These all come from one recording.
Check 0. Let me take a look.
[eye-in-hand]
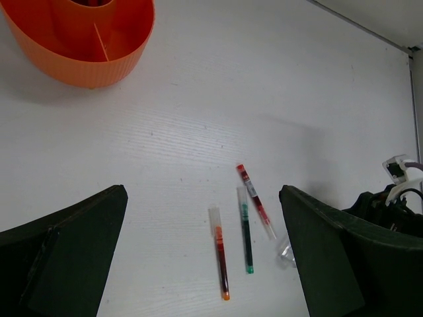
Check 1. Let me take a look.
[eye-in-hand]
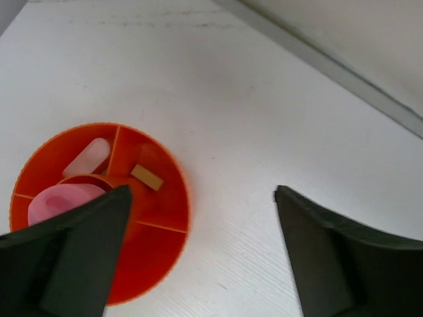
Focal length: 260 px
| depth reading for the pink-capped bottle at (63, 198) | 6.1 inches |
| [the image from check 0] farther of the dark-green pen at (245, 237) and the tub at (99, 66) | The dark-green pen |
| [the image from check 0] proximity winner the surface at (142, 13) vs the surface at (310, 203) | The surface at (310, 203) |
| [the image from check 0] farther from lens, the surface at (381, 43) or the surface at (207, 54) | The surface at (381, 43) |
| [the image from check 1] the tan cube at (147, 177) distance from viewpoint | 9.8 inches |
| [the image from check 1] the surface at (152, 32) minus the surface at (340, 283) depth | 9.4 inches |
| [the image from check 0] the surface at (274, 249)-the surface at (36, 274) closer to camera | The surface at (36, 274) |
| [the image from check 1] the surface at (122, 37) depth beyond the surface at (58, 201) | 6.3 inches |
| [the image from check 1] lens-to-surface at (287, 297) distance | 11.4 inches |
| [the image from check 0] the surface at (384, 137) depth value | 25.4 inches |
